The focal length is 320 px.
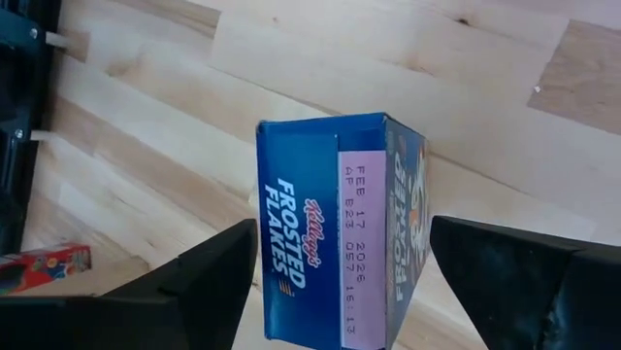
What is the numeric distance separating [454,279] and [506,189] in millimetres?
119

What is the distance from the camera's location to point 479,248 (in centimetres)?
7.8

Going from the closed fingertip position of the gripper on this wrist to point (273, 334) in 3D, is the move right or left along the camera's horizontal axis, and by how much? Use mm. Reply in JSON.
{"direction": "left", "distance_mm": 23}

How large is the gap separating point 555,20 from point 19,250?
60.0 cm

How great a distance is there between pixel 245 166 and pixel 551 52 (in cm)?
21.4

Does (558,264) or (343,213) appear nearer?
(558,264)

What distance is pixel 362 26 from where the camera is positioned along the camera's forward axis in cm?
21.1

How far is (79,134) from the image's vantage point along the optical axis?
0.345 m

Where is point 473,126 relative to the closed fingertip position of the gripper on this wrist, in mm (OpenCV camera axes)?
(86, -49, 78)

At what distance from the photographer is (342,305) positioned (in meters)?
0.090

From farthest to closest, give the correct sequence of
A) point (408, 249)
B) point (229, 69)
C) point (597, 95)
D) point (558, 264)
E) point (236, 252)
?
point (229, 69), point (597, 95), point (408, 249), point (236, 252), point (558, 264)

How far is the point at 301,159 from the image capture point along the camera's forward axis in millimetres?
91

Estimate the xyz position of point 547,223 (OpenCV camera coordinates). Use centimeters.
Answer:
(13.2, 2.6, 17.5)

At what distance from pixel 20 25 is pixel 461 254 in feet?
1.493

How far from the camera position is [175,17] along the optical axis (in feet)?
0.906

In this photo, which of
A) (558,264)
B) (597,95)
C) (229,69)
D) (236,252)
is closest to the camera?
(558,264)

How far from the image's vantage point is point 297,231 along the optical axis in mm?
94

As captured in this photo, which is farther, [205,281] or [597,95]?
[597,95]

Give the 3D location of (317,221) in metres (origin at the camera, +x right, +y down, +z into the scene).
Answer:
(0.001, 0.013, 0.091)

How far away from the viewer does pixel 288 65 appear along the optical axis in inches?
9.23

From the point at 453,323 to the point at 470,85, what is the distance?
0.149 metres

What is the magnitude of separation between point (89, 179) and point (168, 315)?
0.364 m

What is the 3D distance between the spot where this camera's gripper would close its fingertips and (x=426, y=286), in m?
0.127

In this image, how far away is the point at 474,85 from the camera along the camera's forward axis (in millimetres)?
185

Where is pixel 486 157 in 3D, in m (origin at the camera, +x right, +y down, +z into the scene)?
(0.103, -0.012, 0.186)

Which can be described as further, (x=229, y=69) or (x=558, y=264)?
(x=229, y=69)

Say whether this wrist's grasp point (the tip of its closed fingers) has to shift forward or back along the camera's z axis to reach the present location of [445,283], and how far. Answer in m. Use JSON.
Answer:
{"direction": "forward", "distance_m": 0.091}
